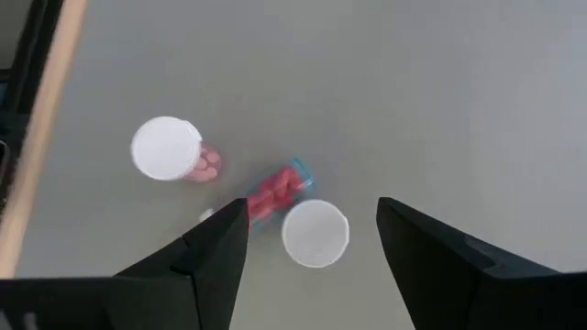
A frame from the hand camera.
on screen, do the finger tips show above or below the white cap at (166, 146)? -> The finger tips appear below the white cap at (166, 146) in the picture.
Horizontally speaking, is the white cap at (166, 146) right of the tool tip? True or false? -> false
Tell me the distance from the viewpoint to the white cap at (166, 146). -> From the lens, the white cap at (166, 146) is about 0.119 m away.
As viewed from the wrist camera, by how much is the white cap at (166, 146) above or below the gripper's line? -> Measured in the wrist cam image, the white cap at (166, 146)'s vertical distance from the end effector's aim line is 0.021 m up.
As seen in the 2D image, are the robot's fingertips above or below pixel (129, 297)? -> In the 2D image, the robot's fingertips are above pixel (129, 297).
